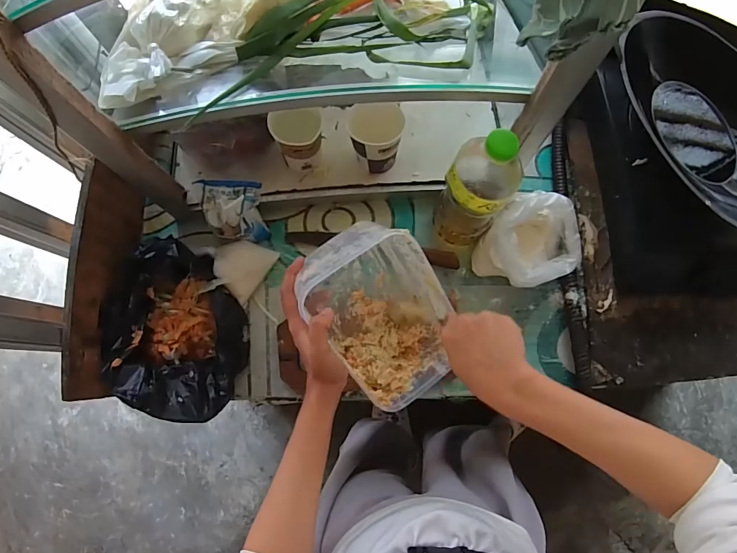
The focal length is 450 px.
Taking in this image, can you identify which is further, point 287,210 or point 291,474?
point 287,210

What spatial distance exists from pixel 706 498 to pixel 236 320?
57.2cm

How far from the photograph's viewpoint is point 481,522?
0.38 m

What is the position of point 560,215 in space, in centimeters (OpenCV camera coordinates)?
(26.2, -8.8, 57.3)

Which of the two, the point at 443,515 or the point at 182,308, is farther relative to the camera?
the point at 182,308

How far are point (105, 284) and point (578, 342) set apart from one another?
657 millimetres

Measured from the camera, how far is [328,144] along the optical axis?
631 mm

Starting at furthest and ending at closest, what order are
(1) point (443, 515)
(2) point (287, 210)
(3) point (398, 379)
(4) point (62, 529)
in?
1. (4) point (62, 529)
2. (2) point (287, 210)
3. (3) point (398, 379)
4. (1) point (443, 515)

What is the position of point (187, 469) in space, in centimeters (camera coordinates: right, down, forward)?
(-63.8, 65.4, 136.5)

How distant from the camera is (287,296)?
455 mm

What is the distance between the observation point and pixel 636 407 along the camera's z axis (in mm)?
1321

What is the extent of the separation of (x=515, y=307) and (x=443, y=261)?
5.02 inches

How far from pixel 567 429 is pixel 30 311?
635 mm

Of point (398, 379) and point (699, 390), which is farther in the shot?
point (699, 390)

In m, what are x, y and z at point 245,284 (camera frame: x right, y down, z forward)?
(-0.169, 0.009, 0.602)

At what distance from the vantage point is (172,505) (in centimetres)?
133.9

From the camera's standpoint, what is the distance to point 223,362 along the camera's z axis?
1.825ft

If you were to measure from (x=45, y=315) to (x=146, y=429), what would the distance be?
107.3cm

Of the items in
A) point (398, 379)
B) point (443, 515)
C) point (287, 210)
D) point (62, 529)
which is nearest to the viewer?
point (443, 515)

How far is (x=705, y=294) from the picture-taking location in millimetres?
630

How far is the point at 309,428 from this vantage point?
41.5cm

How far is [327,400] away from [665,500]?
332mm

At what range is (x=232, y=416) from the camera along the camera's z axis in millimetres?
1393
